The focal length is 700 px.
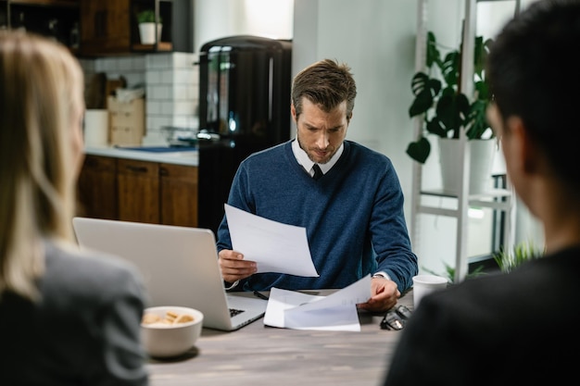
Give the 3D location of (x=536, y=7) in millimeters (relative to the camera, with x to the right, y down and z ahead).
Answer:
(245, -184, 696)

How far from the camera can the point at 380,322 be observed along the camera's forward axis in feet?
5.12

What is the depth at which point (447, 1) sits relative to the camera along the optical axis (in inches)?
155

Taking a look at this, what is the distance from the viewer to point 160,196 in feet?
14.8

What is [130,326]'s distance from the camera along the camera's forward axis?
804 mm

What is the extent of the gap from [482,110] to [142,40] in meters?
2.53

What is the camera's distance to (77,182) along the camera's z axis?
5.35m

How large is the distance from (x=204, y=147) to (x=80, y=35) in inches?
90.3

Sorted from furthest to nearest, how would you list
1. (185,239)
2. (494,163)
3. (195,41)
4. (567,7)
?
(195,41) → (494,163) → (185,239) → (567,7)

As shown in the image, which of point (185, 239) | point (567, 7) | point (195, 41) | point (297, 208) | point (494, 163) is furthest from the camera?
point (195, 41)

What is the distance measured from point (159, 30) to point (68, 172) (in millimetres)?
4238

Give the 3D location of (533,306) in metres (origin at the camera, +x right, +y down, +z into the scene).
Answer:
(0.21, 0.10, 0.62)

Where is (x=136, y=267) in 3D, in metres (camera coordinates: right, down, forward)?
(-0.32, 0.16, 1.47)

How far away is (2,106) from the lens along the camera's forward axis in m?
0.76

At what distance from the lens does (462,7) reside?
13.1 feet

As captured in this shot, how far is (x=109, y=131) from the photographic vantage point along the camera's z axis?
554cm

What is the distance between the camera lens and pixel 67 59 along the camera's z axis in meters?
0.81

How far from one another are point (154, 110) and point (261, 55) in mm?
1780

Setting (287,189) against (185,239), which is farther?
(287,189)

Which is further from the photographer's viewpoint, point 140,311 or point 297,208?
point 297,208

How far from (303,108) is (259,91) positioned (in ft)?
5.11

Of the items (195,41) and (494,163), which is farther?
(195,41)

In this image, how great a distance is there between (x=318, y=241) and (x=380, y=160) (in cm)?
31
